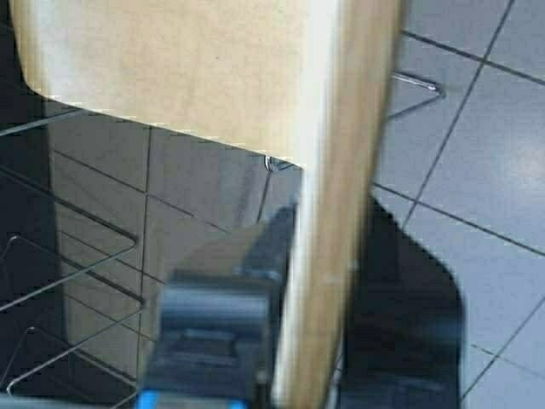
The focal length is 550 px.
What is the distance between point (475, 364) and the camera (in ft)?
4.093

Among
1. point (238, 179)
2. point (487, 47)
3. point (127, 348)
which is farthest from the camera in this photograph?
point (127, 348)

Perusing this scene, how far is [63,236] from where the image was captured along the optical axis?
4.845 feet

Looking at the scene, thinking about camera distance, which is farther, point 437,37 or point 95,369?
point 95,369

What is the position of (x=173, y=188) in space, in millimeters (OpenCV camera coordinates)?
(-287, -5, 1277)

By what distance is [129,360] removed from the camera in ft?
5.620

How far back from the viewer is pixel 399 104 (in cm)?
96.6

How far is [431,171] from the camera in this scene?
3.324 ft

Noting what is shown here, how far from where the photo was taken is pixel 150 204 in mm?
1334

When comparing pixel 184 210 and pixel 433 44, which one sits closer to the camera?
pixel 433 44

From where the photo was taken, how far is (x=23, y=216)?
1.466 meters

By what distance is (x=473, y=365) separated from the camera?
125.2 cm

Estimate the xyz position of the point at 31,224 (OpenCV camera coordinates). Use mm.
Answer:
(-719, 92, 1477)

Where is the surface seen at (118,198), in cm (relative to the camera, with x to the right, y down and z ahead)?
(-44.1, 1.8, 135.6)

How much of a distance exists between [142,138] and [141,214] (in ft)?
0.741

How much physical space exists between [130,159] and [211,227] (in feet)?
0.808

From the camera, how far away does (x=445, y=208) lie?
1.049m

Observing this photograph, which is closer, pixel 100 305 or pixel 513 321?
pixel 513 321

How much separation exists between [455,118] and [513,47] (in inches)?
5.99

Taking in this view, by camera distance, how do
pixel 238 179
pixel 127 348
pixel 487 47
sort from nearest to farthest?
pixel 487 47 < pixel 238 179 < pixel 127 348

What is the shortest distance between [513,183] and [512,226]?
94mm

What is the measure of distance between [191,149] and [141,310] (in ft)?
1.911

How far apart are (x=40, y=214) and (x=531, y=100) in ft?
4.065
